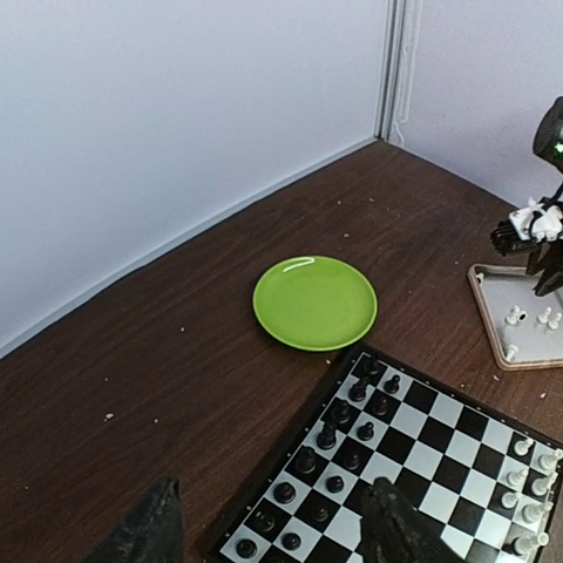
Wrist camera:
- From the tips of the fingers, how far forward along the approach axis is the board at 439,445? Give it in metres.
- About 0.193 m
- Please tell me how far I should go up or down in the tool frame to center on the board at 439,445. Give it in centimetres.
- Down by 19.2 cm
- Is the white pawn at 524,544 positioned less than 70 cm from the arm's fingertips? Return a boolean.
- True
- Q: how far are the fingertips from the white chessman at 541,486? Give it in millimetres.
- About 369 mm
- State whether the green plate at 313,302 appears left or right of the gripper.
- Right
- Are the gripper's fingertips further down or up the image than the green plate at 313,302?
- Down
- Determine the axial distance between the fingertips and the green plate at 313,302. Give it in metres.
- About 0.378 m
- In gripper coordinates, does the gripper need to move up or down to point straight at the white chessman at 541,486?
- Down
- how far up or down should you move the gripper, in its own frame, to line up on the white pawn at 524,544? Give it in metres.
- Down by 0.231 m
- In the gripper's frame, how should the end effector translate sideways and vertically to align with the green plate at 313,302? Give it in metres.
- Right by 0.051 m, down by 0.124 m
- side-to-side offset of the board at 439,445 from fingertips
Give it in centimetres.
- Right by 16.6 cm
